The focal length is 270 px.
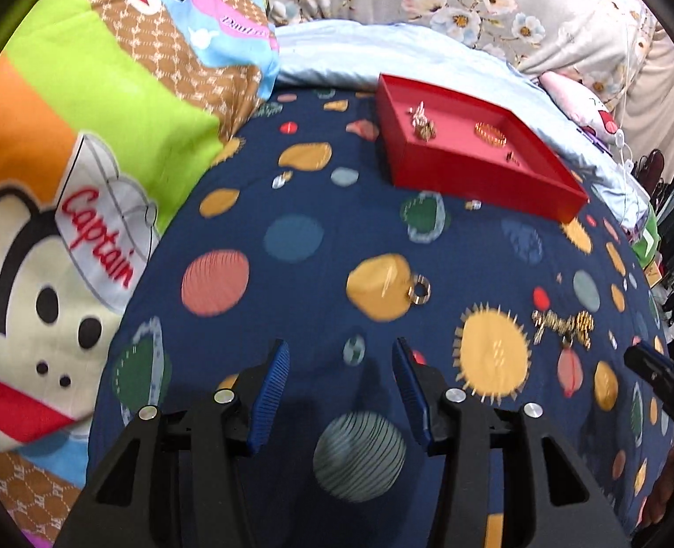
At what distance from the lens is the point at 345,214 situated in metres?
0.207

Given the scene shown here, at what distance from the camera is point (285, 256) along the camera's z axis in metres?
0.179

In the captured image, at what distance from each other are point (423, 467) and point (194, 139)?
308 millimetres

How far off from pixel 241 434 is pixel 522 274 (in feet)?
0.754

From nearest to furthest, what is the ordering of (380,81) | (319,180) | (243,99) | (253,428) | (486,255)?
(253,428), (486,255), (319,180), (243,99), (380,81)

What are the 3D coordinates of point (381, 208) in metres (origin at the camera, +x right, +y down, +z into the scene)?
(0.036, -0.053, 0.215)

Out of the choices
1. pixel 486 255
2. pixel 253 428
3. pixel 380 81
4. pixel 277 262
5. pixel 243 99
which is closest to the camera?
pixel 253 428

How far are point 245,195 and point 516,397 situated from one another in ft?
0.836

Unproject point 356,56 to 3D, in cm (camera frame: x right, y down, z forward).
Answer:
(3.7, -43.3, 41.1)

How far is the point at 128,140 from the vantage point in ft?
0.433

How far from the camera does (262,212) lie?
20.0cm

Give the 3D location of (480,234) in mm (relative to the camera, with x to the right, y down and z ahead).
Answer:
(125, -35, 211)

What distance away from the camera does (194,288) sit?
16.0cm

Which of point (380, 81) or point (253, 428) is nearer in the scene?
point (253, 428)

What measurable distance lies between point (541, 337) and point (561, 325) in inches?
1.31

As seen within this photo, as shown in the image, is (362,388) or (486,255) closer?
(362,388)

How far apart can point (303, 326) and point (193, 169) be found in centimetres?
18.6

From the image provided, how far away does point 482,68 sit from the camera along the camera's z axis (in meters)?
0.676

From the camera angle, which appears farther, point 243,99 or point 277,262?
point 243,99

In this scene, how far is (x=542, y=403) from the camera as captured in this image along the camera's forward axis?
0.133m

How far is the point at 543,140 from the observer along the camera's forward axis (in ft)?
1.254

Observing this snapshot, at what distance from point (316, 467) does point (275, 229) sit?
0.157 m

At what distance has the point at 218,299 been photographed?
0.157 meters
